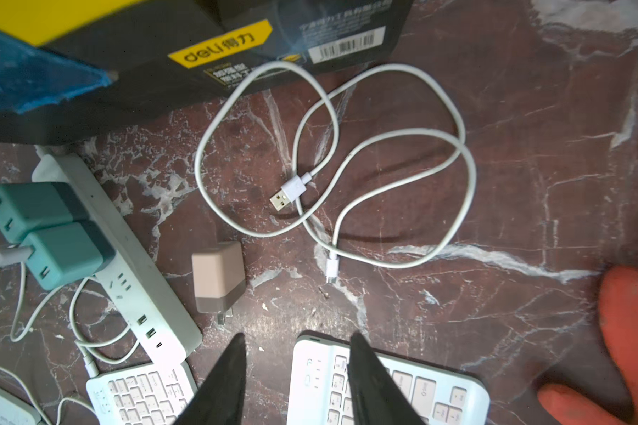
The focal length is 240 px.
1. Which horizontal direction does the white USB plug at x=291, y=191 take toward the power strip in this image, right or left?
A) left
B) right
A) left
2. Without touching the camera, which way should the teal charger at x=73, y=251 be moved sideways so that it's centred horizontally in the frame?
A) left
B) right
B) right
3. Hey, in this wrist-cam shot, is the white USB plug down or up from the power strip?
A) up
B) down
A) up
